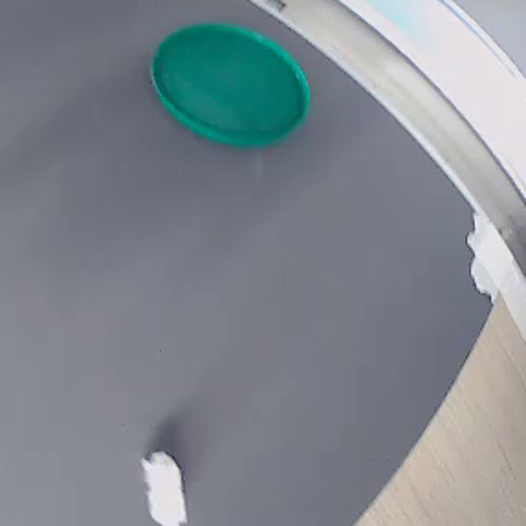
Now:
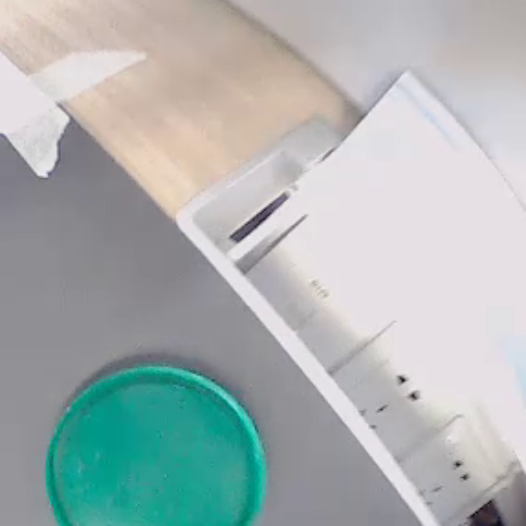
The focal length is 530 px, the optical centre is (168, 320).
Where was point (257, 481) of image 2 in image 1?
[306, 90]
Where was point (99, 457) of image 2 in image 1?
[191, 69]
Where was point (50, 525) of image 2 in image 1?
[155, 113]
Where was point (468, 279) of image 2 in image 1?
[417, 32]
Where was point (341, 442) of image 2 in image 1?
[357, 89]
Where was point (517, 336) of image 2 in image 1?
[466, 67]
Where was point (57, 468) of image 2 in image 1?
[160, 75]
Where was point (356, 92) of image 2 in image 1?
out of view
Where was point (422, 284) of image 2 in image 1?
[388, 42]
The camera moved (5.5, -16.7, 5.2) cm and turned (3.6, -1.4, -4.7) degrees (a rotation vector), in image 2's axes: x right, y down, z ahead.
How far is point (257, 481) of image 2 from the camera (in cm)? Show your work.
Match in image 1: (306, 90)
Lens distortion: too large to triangulate
Depth by eye ≈ 19.8 cm
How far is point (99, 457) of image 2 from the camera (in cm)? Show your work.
Match in image 1: (191, 69)
Lens distortion: too large to triangulate
Depth by eye ≈ 19.6 cm
